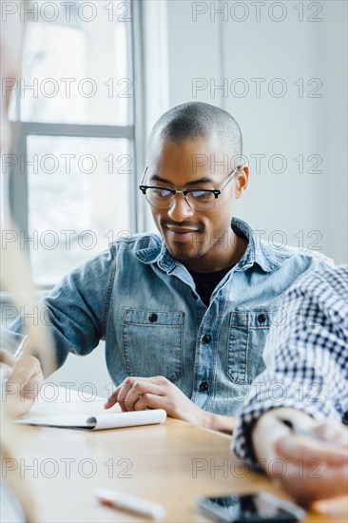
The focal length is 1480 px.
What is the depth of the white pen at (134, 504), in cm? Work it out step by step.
Opposite edges: (96, 495), (165, 514)
Real span across the view ~ 7.3 cm
Apparent span = sqrt((165 - 96)**2 + (514 - 495)**2) = 72 px
Depth = focal length * real span / apparent span = 1480 * 7.3 / 72 = 150.1 cm
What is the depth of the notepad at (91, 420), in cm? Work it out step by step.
Opposite edges: (19, 423), (166, 414)
Real span across the view ~ 20.7 cm
Apparent span = sqrt((166 - 19)**2 + (423 - 414)**2) = 147 px
Depth = focal length * real span / apparent span = 1480 * 20.7 / 147 = 208.4 cm
